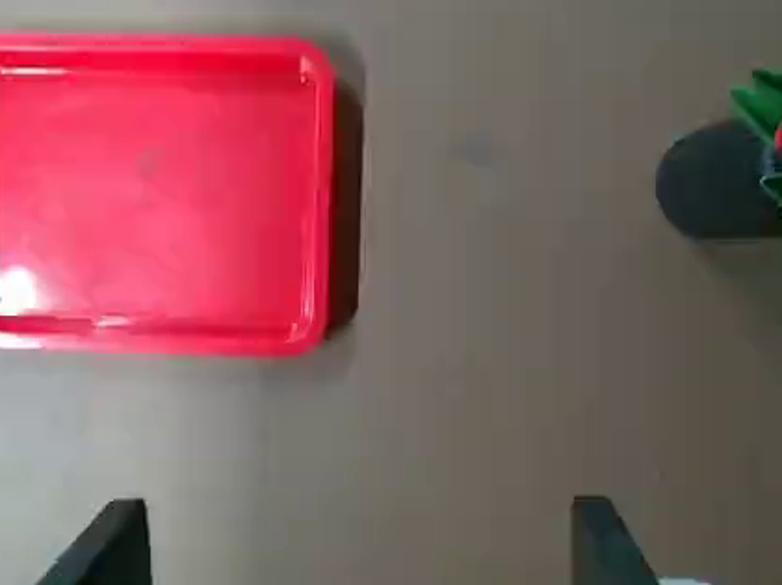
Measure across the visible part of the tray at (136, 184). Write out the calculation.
True span ≈ 26.1 cm
Edge pixels: (130, 350), (138, 37)
Span in pixels = √((138 − 130)² + (350 − 37)²) = 313 px
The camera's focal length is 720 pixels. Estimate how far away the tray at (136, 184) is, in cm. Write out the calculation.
Distance from the camera = focal length × true span / span in pixels = 720 × 26.1 / 313 = 60.0 cm
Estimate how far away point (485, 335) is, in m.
0.623
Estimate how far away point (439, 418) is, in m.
0.625
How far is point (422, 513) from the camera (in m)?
0.626
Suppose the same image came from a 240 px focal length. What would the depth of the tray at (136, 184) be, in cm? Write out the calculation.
Distance from the camera = focal length × true span / span in pixels = 240 × 26.1 / 313 = 20.0 cm
